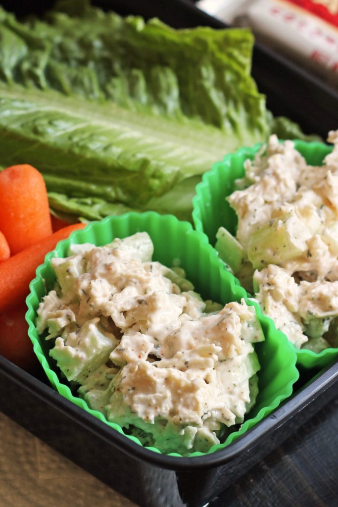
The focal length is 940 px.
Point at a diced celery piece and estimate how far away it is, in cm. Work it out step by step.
Position in the image: (84, 352)
Opposite edges: (61, 369), (110, 333)
Apparent span = √((110 − 61)² + (369 − 333)²) = 61 px
True span ≈ 1.4 cm
Depth = focal length × true span ÷ apparent span = 940 × 1.4 ÷ 61 = 21.6 cm
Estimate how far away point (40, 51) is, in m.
0.306
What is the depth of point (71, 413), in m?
0.208
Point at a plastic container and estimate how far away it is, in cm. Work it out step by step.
Position in the image: (205, 282)
Opposite edges: (59, 244), (298, 374)
Apparent span = √((298 − 59)² + (374 − 244)²) = 272 px
True span ≈ 7.0 cm
Depth = focal length × true span ÷ apparent span = 940 × 7.0 ÷ 272 = 24.2 cm
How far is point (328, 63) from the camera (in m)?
0.318
